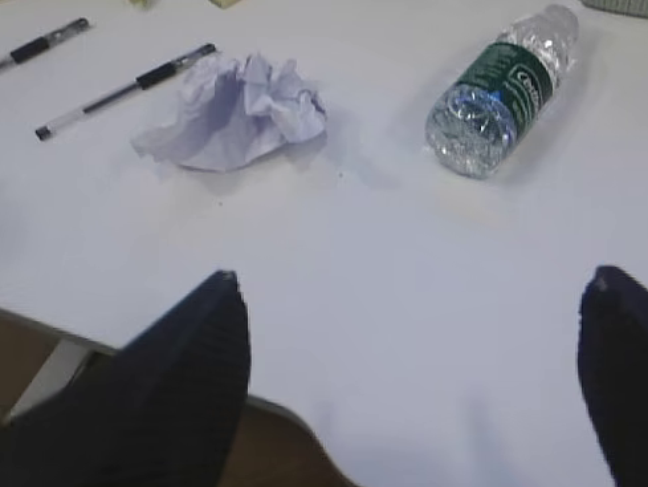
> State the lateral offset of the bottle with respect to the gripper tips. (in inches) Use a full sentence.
Measured left/right from the fingertips, the bottle sits 2.0 inches right.
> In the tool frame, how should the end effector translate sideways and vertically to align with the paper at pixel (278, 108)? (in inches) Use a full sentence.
In the end effector's frame, pointing the fingers straight at the paper at pixel (278, 108) calls for a shift of 3.0 inches left and 2.7 inches down.
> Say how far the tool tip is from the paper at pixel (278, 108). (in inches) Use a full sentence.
From the end effector fingertips to the paper it is 11.6 inches.
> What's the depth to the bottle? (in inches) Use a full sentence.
The camera sees the bottle at a depth of 16.5 inches.
